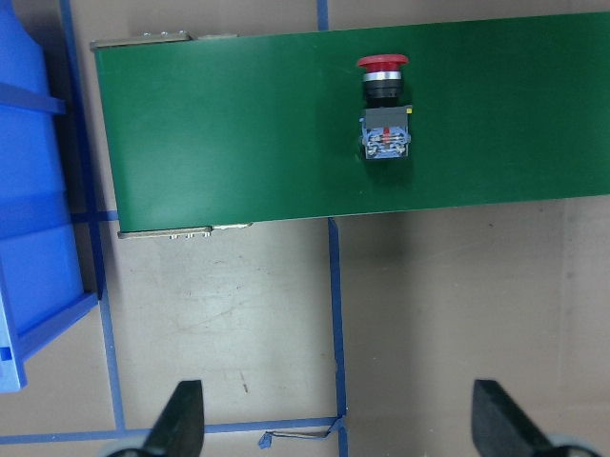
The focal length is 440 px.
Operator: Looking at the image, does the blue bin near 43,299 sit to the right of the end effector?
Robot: no
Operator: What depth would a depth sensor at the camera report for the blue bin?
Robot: approximately 37.7 centimeters
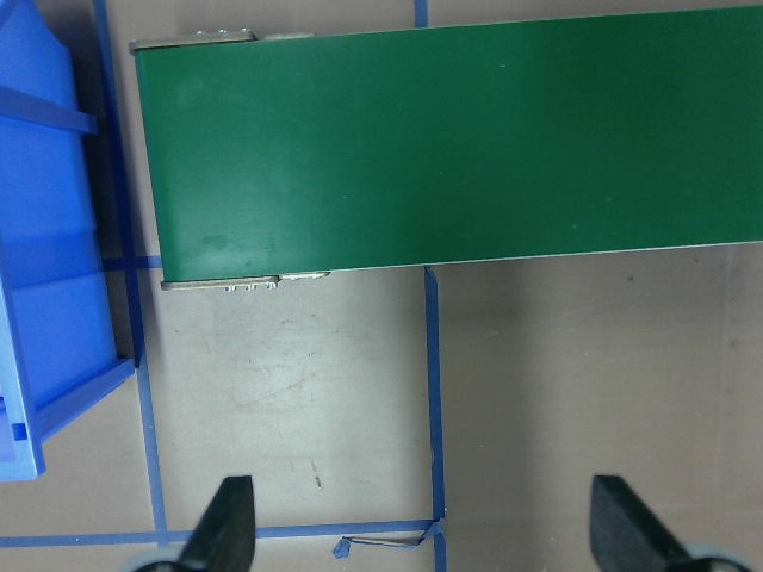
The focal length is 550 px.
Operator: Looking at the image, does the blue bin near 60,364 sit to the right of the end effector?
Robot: no
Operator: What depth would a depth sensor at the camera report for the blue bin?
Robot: approximately 36.7 centimeters
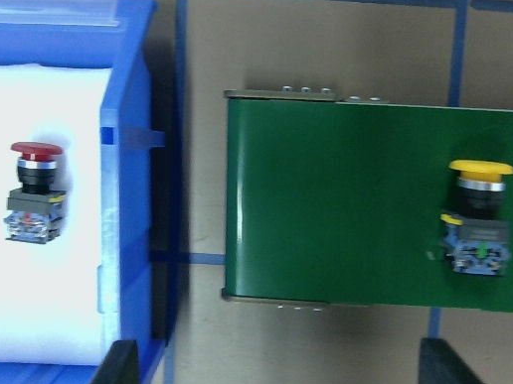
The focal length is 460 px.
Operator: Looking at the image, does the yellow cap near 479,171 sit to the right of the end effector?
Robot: yes
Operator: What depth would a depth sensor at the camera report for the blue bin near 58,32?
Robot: approximately 33.9 centimeters
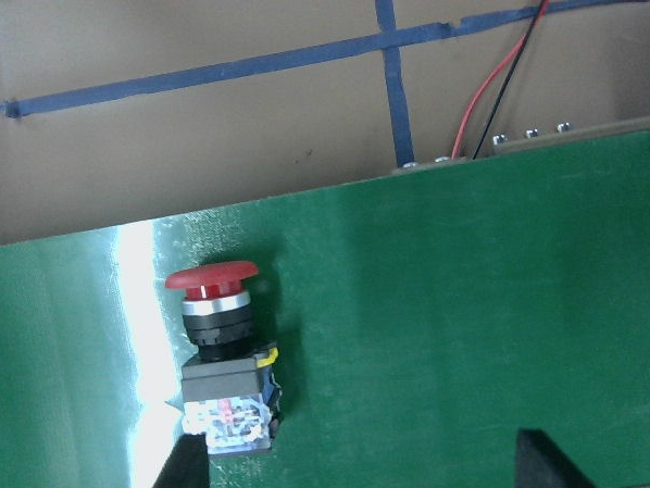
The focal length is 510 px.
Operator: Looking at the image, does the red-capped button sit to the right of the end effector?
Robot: no
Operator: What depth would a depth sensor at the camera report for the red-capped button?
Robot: approximately 21.9 centimeters
